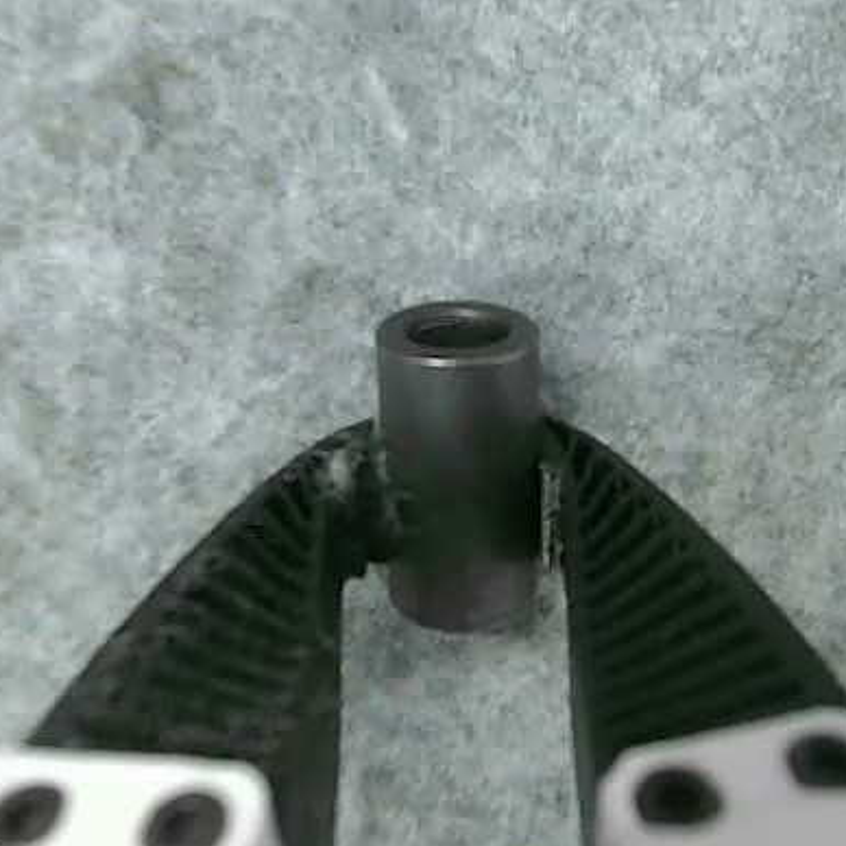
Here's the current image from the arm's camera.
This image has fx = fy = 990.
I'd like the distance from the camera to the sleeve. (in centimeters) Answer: 10.6 cm
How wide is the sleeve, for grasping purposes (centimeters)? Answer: 1.7 cm
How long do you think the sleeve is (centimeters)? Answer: 3.9 cm
